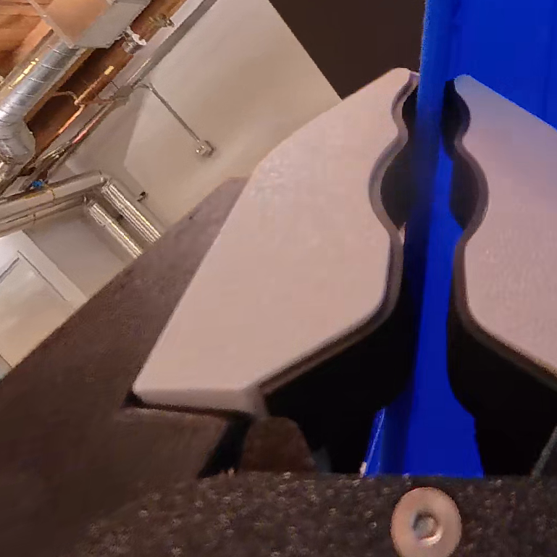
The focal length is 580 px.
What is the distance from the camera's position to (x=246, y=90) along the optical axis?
16.272 feet

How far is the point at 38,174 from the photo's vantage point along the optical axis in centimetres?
530.4

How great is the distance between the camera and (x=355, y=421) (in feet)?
0.27

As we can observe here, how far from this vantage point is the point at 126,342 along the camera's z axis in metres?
0.08

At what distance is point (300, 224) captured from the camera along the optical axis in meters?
0.09
